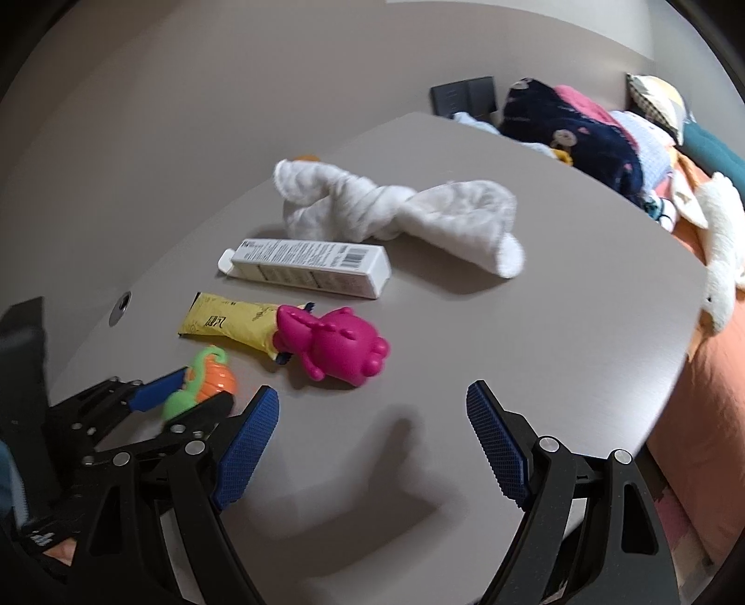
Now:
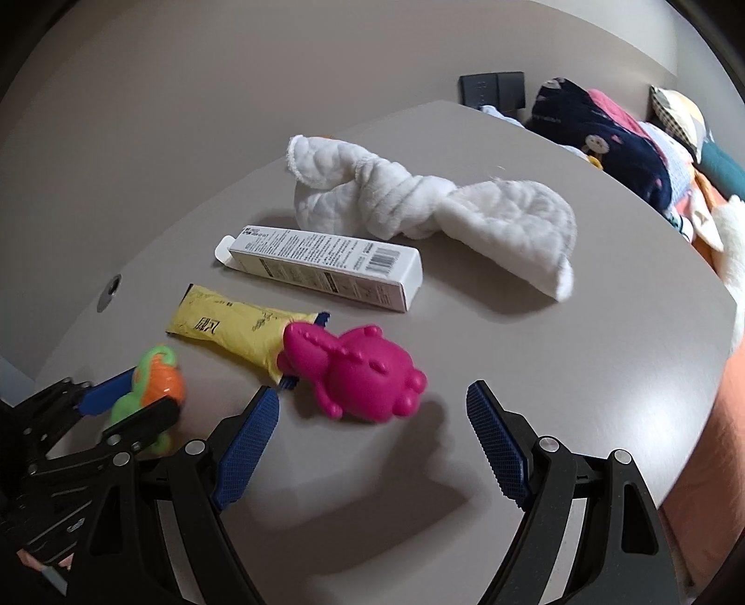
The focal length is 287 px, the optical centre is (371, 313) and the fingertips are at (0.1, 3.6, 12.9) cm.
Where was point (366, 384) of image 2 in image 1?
[340, 350]
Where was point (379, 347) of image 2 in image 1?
[349, 321]
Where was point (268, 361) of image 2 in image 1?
[266, 343]
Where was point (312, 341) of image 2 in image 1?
[297, 319]
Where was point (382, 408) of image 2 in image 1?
[353, 369]
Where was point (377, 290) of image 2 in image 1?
[351, 282]
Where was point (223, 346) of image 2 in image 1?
[229, 336]
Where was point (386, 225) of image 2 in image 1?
[357, 229]
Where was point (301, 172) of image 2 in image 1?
[286, 191]
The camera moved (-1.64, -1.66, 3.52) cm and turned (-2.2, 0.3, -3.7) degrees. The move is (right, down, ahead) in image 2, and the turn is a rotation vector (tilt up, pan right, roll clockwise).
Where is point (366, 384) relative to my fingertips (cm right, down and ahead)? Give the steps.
Match in image 1: (340, 350)
Lens distortion: small
With the camera's turn undone = (340, 350) rotated by (2.2, -0.3, 3.7) degrees = (337, 337)
Disparity in y = 337 - 384 = -47 px
Pixels from centre = 337 - 313 = 24 px
Depth = (focal length * move down - pixels from centre * move ahead) / disparity = (287 * (-1.66) - 24 * 3.52) / (-47) = (-476.42 - 84.48) / (-47) = -560.9 / (-47) = 11.9 cm
Right of the camera = (x - centre x) * depth / focal length = (366 - 371) * 11.9 / 287 = -0.2 cm
Down from the camera = (y - centre y) * depth / focal length = (384 - 313) * 11.9 / 287 = 2.9 cm
From the fingertips = (right, down, depth) - fingertips = (-0.2, 2.9, 11.9) - (0.1, 3.6, 12.9) = (-0.3, -0.7, -1.0) cm
Between the fingers? yes
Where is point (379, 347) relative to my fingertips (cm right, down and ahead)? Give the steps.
Match in image 1: (349, 321)
Lens distortion: small
With the camera's turn undone = (349, 321) rotated by (2.2, -0.3, 3.7) degrees = (347, 309)
Disparity in y = 309 - 347 = -38 px
Pixels from centre = 309 - 313 = -4 px
Depth = (focal length * move down - pixels from centre * move ahead) / disparity = (287 * (-1.66) - (-4) * 3.52) / (-38) = (-476.42 - (-14.08)) / (-38) = -462.34 / (-38) = 12.2 cm
Right of the camera = (x - centre x) * depth / focal length = (379 - 371) * 12.2 / 287 = 0.3 cm
Down from the camera = (y - centre y) * depth / focal length = (347 - 313) * 12.2 / 287 = 1.4 cm
From the fingertips = (right, down, depth) - fingertips = (0.3, 1.4, 12.2) - (0.1, 3.6, 12.9) = (0.2, -2.2, -0.7) cm
Between the fingers? no
